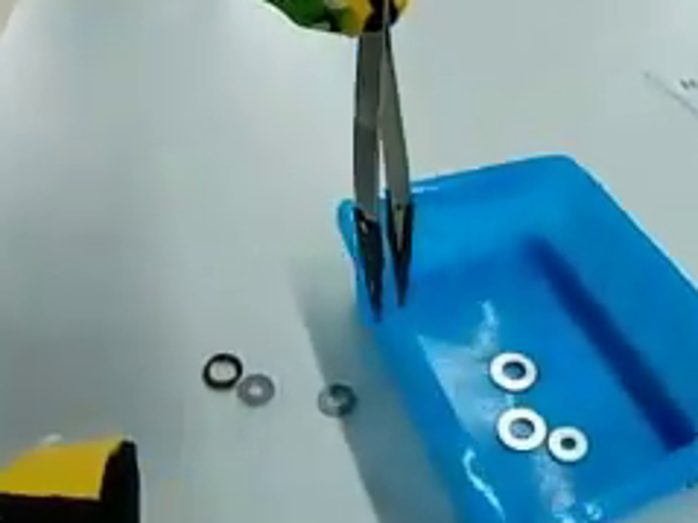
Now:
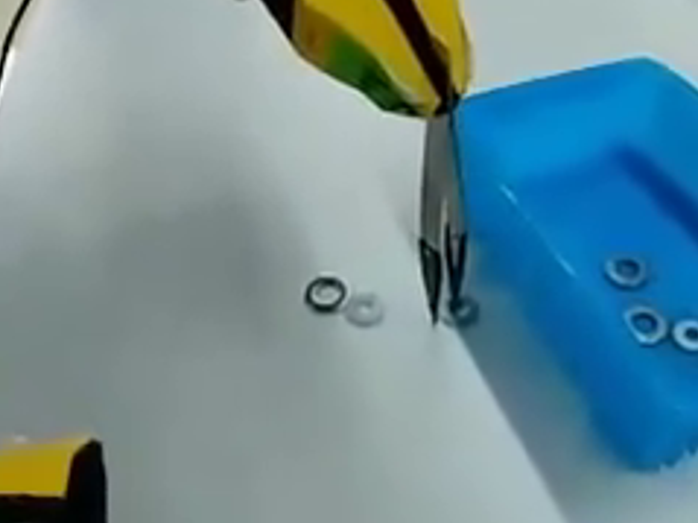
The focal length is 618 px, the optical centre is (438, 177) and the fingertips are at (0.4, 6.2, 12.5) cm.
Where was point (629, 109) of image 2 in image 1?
[541, 206]
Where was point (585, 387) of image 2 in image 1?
[450, 490]
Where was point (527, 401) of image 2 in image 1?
[399, 498]
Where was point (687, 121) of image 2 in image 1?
[595, 223]
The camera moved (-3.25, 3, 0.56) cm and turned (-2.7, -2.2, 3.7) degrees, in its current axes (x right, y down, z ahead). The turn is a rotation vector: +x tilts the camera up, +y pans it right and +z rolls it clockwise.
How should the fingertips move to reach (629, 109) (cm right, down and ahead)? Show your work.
In image 1: (541, 206)
Lens distortion: too large to triangulate
Depth ≈ 30.6 cm
Right of the camera ≈ 9.8 cm
Down from the camera ≈ -3.5 cm
From the fingertips = (right, down, depth) − fingertips = (9.8, -3.5, 30.6) − (0.4, 6.2, 12.5) = (9.4, -9.7, 18.1) cm
Between the fingers? no
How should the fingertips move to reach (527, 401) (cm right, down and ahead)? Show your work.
In image 1: (399, 498)
Lens distortion: too large to triangulate
Depth ≈ 21.1 cm
Right of the camera ≈ 3.2 cm
Down from the camera ≈ 8.1 cm
From the fingertips = (right, down, depth) − fingertips = (3.2, 8.1, 21.1) − (0.4, 6.2, 12.5) = (2.8, 1.9, 8.6) cm
Between the fingers? no
